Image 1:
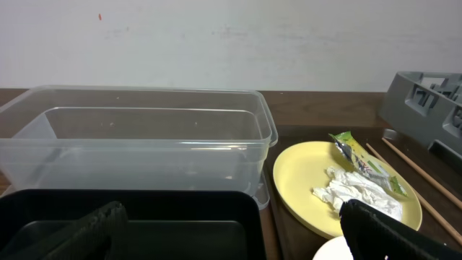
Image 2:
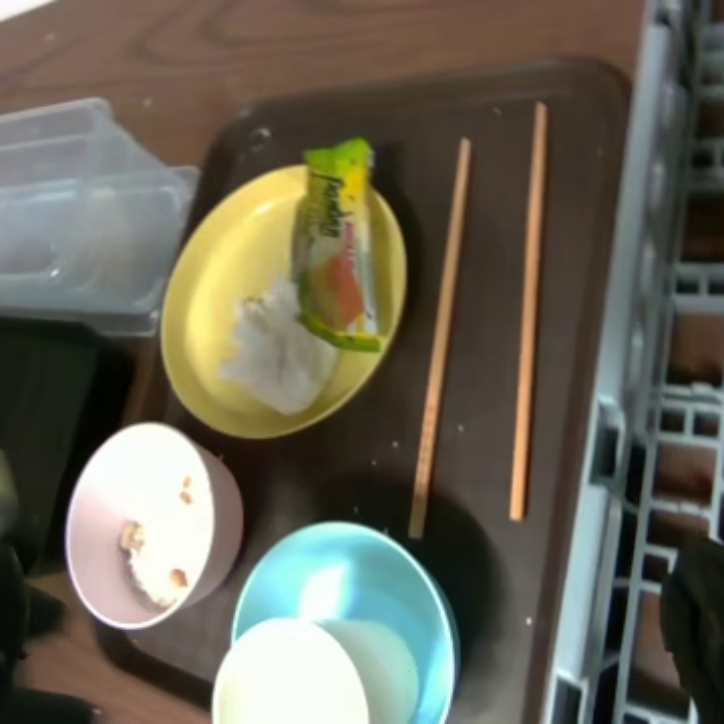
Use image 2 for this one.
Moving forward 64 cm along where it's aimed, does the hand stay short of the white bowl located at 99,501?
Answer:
Nope
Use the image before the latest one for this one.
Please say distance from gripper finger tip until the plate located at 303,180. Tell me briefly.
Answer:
26.4 cm in a straight line.
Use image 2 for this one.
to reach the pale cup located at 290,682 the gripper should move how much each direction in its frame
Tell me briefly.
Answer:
You'd move 1.9 cm to the left, 16.9 cm down and 12.3 cm forward.
